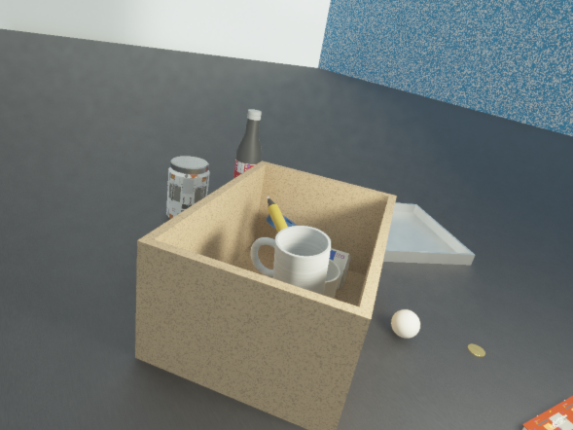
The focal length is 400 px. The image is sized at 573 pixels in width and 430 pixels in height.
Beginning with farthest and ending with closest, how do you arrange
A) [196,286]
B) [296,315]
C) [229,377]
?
[229,377]
[196,286]
[296,315]

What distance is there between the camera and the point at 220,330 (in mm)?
448

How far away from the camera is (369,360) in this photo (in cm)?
57.7

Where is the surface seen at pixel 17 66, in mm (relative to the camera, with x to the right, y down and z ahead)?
(-1465, -807, 2158)

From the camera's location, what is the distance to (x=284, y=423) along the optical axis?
18.17 inches

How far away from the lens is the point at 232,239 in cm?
69.8

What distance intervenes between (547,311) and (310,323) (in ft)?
1.98

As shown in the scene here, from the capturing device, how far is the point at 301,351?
0.42 metres

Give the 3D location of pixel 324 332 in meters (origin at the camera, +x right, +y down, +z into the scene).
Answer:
(0.038, 0.117, 0.405)

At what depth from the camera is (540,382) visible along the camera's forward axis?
0.59 m

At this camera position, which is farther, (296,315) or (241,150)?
(241,150)

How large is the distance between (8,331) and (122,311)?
13.7 centimetres

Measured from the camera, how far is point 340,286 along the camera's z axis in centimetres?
69.4

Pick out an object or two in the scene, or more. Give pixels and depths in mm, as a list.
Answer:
- mug (296, 266): 491 mm
- jar (186, 183): 810 mm
- ball (405, 323): 613 mm

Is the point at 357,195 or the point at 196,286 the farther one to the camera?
the point at 357,195

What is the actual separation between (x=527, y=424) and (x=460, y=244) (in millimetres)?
476

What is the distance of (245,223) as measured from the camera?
74.5 centimetres

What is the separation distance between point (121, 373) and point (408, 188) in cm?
107.7
